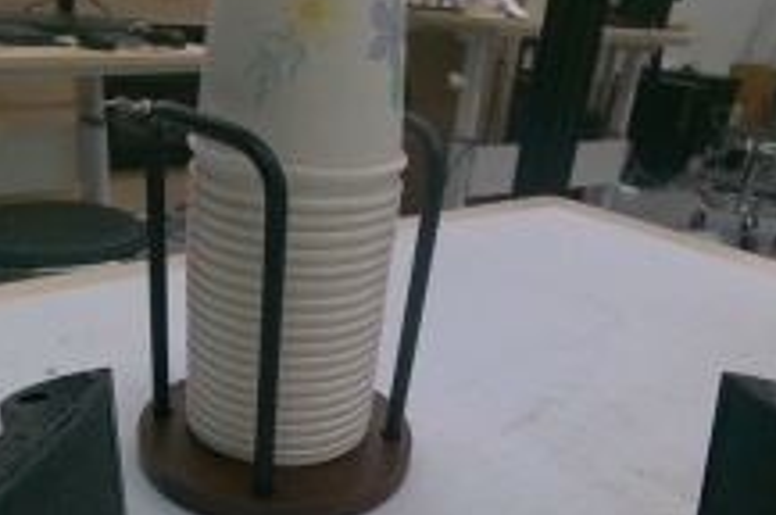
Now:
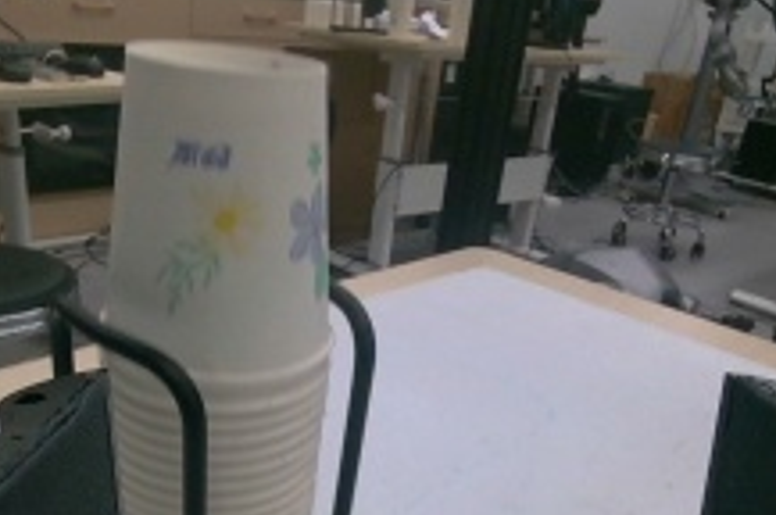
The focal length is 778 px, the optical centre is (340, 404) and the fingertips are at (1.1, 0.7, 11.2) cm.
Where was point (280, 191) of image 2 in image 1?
out of view
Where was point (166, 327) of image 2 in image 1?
[254, 117]
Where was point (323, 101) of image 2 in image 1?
out of view
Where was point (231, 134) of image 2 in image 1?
out of view
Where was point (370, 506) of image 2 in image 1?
[431, 378]
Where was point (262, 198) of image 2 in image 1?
out of view
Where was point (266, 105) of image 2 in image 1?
out of view
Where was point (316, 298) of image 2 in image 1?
[392, 106]
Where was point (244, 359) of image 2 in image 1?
[325, 154]
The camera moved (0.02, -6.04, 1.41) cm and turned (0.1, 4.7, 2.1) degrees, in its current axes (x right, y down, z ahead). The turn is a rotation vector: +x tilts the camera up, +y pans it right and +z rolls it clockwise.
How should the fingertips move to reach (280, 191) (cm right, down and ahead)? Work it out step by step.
Same point in image 1: out of view, so can't triangulate
Depth ≈ 20.0 cm
Right of the camera = (x - centre x) × depth / focal length = (280 - 340) × 20.0 / 778 = -1.5 cm
Down from the camera = (y - centre y) × depth / focal length = (191 - 404) × 20.0 / 778 = -5.5 cm
Offset = (right, down, depth) - fingertips = (-1.5, -5.5, 20.0) - (1.1, 0.7, 11.2) = (-2.6, -6.2, 8.8) cm
Between the fingers? no
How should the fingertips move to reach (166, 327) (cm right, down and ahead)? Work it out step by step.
Same point in image 1: (254, 117)
Lens distortion: small
Without the rotation = (254, 117) rotated by (-0.1, -4.7, -2.1) degrees = (178, 119)
Disparity in y = 119 - 327 = -208 px
Pixels from centre = 119 - 404 = -285 px
Depth = (focal length × move down - pixels from centre × move ahead) / disparity = (778 × (-6.04) - (-285) × 1.41) / (-208) = (-4699.12 - (-401.85)) / (-208) = -4297.27 / (-208) = 20.7 cm
Right of the camera = (x - centre x) × depth / focal length = (166 - 340) × 20.7 / 778 = -4.6 cm
Down from the camera = (y - centre y) × depth / focal length = (327 - 404) × 20.7 / 778 = -2.0 cm
Offset = (right, down, depth) - fingertips = (-4.6, -2.0, 20.7) - (1.1, 0.7, 11.2) = (-5.7, -2.7, 9.5) cm
Between the fingers? no
